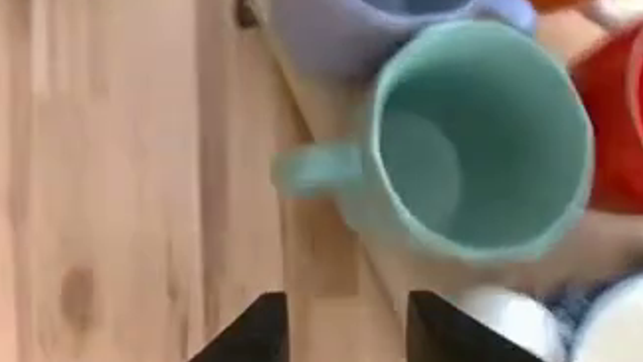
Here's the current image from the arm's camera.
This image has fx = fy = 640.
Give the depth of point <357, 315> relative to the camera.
It's 36.0 centimetres away.

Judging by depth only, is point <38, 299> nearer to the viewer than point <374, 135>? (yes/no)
no

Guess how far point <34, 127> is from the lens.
That's 33.5 centimetres.

